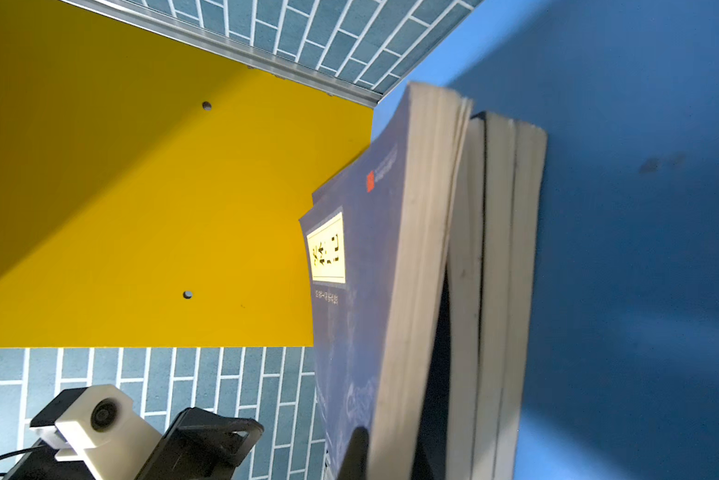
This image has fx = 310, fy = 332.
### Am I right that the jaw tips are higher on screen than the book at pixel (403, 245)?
No.

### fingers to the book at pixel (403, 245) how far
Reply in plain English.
The distance separating the book at pixel (403, 245) from the fingertips is 60 mm.

